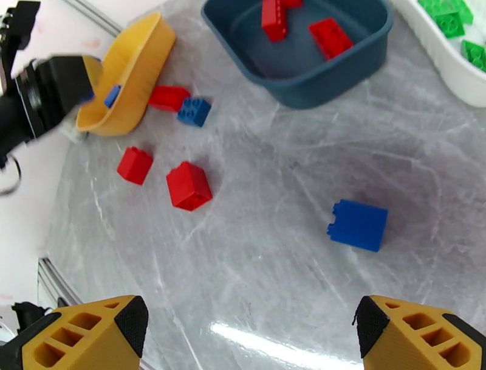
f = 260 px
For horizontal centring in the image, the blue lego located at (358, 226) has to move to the left.
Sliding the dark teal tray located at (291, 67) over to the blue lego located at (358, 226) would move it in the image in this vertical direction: down.
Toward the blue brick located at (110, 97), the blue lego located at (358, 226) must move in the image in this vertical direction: up.
